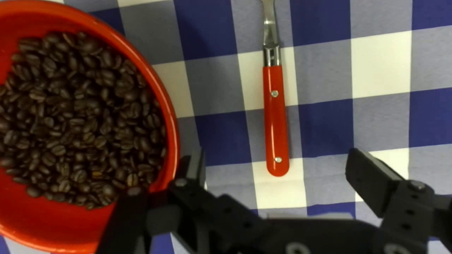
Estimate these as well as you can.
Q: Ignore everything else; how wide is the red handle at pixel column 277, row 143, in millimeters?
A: From the image, the width of the red handle at pixel column 277, row 143 is estimated at 16 millimeters.
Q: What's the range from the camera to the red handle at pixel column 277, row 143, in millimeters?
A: Along the camera's viewing axis, the red handle at pixel column 277, row 143 is 199 millimeters out.
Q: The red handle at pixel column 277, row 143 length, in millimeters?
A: At its longest, the red handle at pixel column 277, row 143 measures roughly 86 millimeters.
